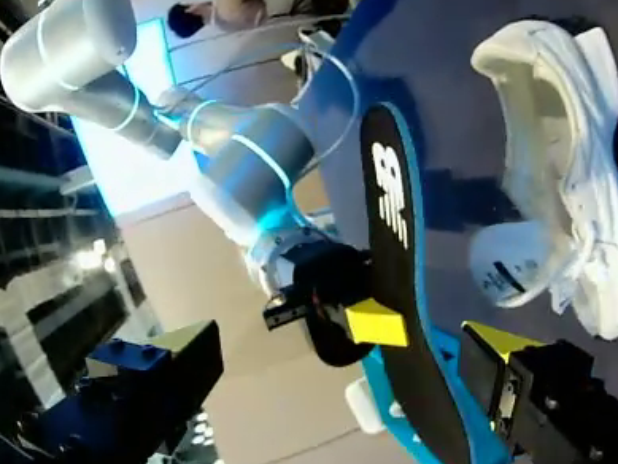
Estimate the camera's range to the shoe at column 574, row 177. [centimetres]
15.9 cm
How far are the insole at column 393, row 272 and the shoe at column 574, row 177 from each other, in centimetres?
13.1 cm
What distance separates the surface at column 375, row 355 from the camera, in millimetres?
644 mm
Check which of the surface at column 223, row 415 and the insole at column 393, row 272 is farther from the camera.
The surface at column 223, row 415
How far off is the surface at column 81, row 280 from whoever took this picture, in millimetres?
5187 mm
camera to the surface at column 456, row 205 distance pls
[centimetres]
45.9 cm
